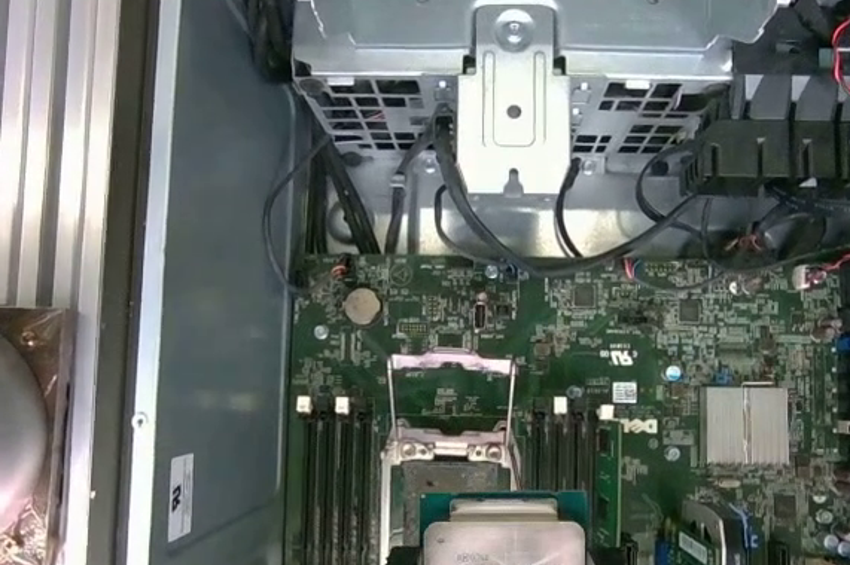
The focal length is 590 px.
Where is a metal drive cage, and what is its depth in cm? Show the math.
Position in the image: (520, 70)
Edge pixels: (299, 87), (709, 87)
Apparent size = 709 − 299 = 410 px
True size ≈ 18.4 cm
Distance = focal length × true size / apparent size = 590 × 18.4 / 410 = 26.5 cm
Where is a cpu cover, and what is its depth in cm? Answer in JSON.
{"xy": [450, 384], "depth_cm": 32.6}
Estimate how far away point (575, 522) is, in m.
0.157
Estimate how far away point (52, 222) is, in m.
0.362
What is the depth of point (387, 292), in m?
0.330
